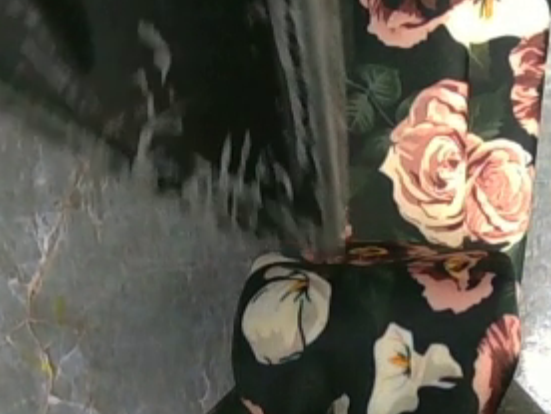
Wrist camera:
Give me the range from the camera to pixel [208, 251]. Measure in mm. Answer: About 153mm from the camera.
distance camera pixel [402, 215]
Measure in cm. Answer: It's about 10.8cm away.
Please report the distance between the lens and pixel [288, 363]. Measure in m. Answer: Its depth is about 0.109m.
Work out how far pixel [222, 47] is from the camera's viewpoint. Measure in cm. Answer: Roughly 7.6cm.
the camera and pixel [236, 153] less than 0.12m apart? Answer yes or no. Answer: Yes.
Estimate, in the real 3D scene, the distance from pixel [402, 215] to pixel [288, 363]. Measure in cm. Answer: About 2.6cm, straight-line.
